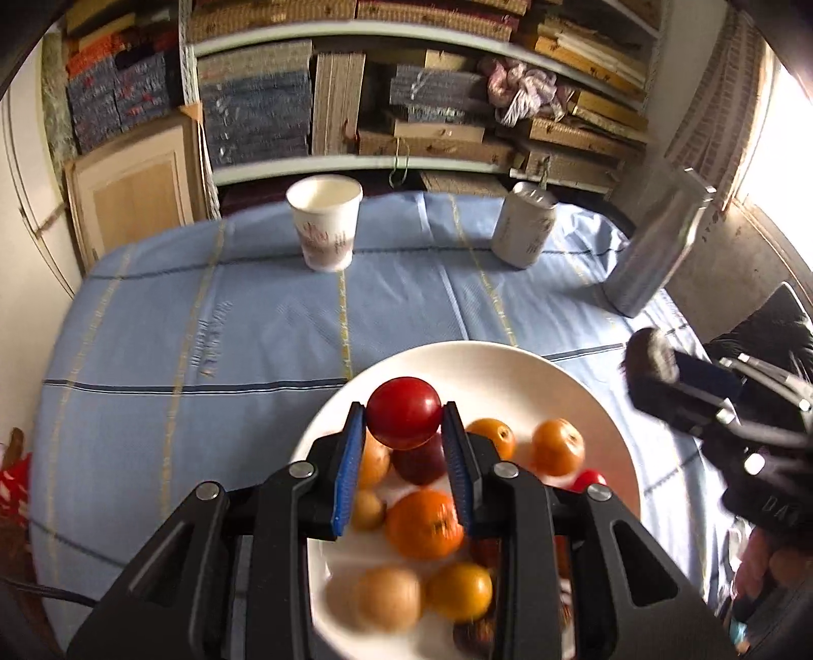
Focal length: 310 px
If this photo were placed immediately to the left of another photo, would the metal bottle near (661,243) be closer to the join than to this photo's outer edge? Answer: yes
Suppose the paper cup and the red tomato near (405,411) were aligned directly in front of the lens, one behind the other. Which would be hidden, the red tomato near (405,411) or the paper cup? Answer: the paper cup
If the metal bottle near (661,243) is dragged toward the red tomato near (405,411), which side of the metal bottle near (661,243) leads, left or right? Answer: left
Considering only the paper cup and the red tomato near (405,411), is the red tomato near (405,411) in the background or the foreground? Answer: the foreground
